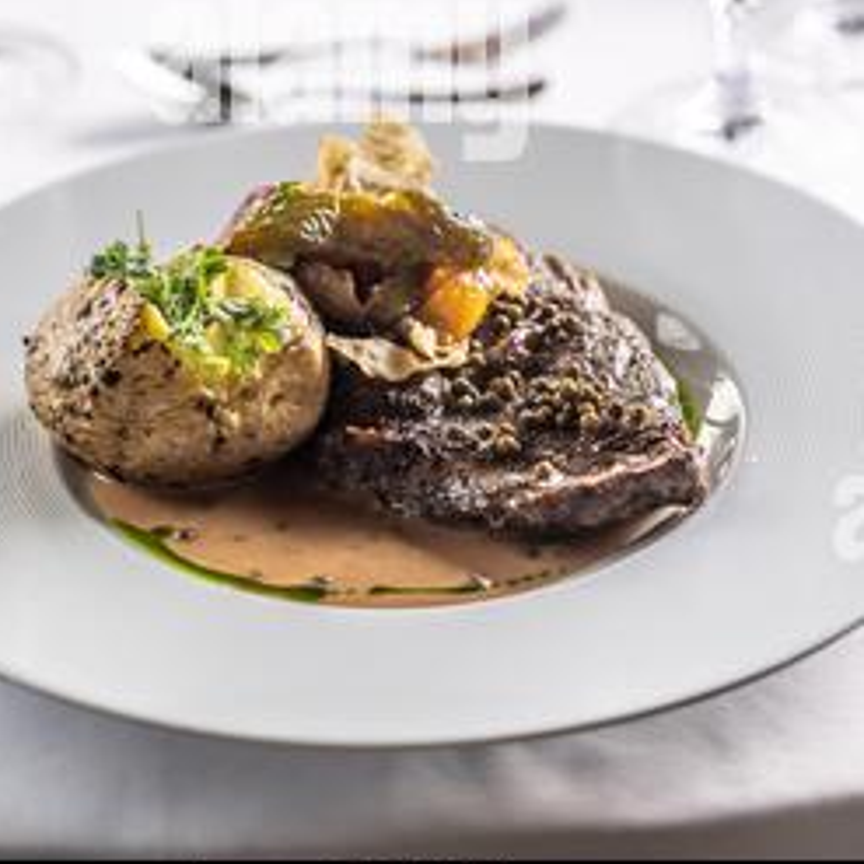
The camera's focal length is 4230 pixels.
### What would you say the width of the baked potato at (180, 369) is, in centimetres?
Side to side, the width of the baked potato at (180, 369) is about 8.5 centimetres.

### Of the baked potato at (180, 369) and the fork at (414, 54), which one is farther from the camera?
Of the pair the fork at (414, 54) and the baked potato at (180, 369), the one farther out is the fork.

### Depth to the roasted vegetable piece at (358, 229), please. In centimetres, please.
Measured from the camera, the roasted vegetable piece at (358, 229) is 124.1 centimetres away.

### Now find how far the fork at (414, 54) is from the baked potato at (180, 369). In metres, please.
The Euclidean distance from the baked potato at (180, 369) to the fork at (414, 54) measures 0.321 metres.

